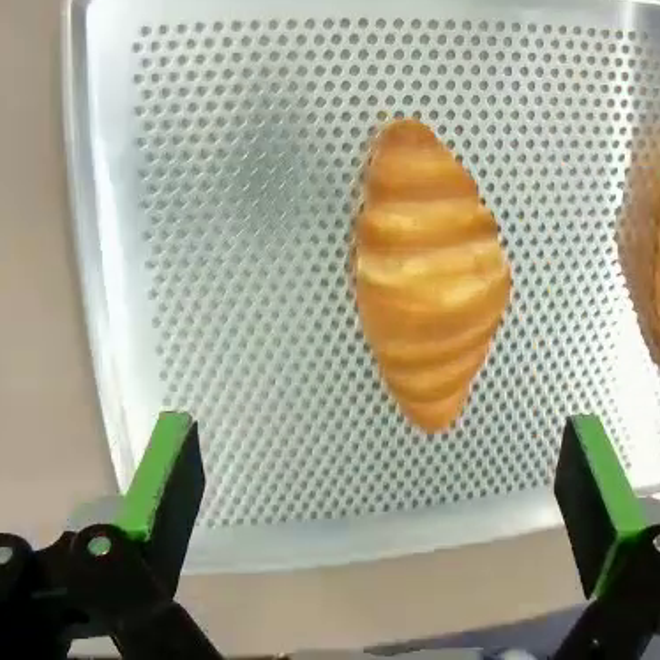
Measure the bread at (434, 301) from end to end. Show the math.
True size ≈ 14.4 cm
Edge pixels: (417, 122), (446, 426)
Apparent size = sqrt((446 - 417)^2 + (426 - 122)^2) = 305 px
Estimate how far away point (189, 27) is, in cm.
26.1
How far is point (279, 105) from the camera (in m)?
0.278
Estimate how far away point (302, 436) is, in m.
0.318
